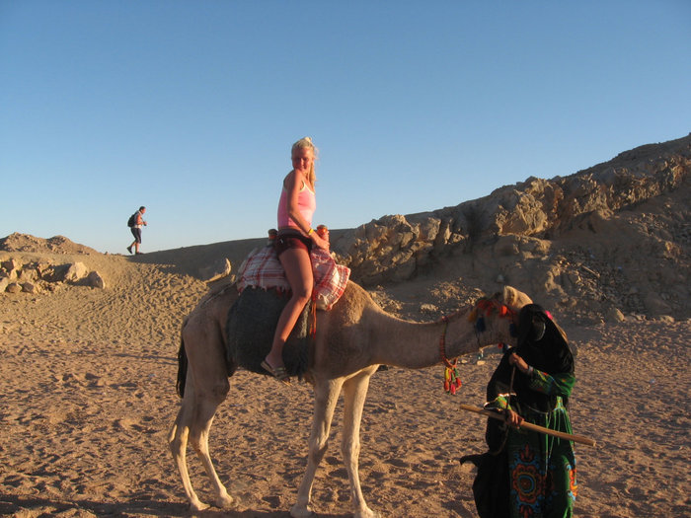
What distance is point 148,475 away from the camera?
16.5 feet

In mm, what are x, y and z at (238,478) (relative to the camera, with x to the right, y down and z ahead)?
(-1004, 2054, 4980)

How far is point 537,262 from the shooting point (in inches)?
611

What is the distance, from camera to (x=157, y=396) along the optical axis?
8180mm

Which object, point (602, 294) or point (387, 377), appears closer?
point (387, 377)

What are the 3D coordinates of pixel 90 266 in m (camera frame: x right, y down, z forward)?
(-8.18, 0.25, 17.03)

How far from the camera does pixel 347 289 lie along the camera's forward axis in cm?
436

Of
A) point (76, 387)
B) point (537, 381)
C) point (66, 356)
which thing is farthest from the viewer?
point (66, 356)

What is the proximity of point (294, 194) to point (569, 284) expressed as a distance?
12.6 m

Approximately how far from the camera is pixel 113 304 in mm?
15250

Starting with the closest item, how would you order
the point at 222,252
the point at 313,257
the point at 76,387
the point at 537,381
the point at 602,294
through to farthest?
the point at 537,381 < the point at 313,257 < the point at 76,387 < the point at 602,294 < the point at 222,252

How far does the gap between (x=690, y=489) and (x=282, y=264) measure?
13.5 ft

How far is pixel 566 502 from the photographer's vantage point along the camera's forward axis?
132 inches

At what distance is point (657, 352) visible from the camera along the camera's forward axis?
10.8 metres

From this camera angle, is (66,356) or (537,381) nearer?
(537,381)

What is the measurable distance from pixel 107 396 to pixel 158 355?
350cm

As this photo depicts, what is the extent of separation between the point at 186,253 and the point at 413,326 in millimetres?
16381

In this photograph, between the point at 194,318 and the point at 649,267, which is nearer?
the point at 194,318

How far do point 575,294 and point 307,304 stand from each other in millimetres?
12336

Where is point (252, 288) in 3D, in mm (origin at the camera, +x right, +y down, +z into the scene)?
(-752, 239, 4281)

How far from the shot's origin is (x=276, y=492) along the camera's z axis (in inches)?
182

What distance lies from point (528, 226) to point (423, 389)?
940 centimetres

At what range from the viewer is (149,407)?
7.54 metres
